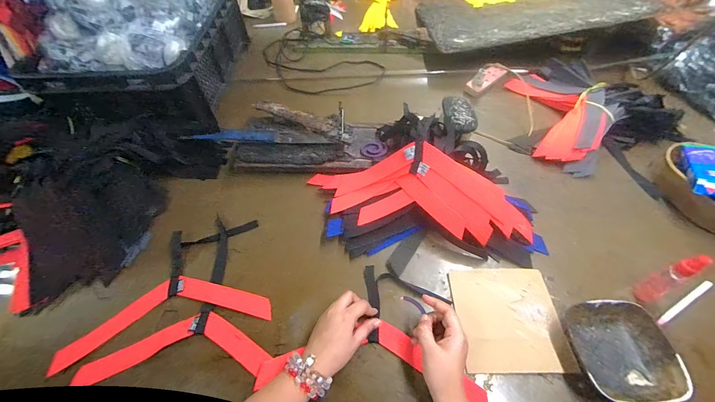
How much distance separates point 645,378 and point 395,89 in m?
0.790

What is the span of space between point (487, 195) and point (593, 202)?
0.254 m

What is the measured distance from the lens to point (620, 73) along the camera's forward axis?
2.971 feet

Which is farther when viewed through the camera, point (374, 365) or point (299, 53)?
point (299, 53)

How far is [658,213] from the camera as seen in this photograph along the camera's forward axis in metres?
0.591

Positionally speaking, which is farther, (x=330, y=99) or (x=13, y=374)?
(x=330, y=99)

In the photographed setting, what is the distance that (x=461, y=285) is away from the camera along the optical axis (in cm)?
50.9

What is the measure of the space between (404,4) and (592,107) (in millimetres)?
1166

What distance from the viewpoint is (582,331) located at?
459 mm

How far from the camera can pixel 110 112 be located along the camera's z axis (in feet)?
2.183

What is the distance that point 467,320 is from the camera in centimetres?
48.4

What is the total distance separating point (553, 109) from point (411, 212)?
0.530 m

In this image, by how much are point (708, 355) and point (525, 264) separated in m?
0.262

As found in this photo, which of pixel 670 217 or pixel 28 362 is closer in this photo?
pixel 28 362

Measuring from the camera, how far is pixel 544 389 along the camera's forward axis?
1.394 ft

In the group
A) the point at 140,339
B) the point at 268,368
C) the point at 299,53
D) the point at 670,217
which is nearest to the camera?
the point at 268,368

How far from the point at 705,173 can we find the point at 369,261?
62.3 cm

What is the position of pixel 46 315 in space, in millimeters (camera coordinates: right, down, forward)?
(-531, 195, 517)

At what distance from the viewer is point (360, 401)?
1.420 feet

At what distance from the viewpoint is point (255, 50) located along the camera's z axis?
3.367ft

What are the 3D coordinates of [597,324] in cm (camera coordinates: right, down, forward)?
(36.7, 18.9, 46.2)

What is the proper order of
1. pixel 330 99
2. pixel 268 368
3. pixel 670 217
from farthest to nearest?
pixel 330 99, pixel 670 217, pixel 268 368

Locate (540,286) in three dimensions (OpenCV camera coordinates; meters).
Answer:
(0.307, 0.143, 0.509)
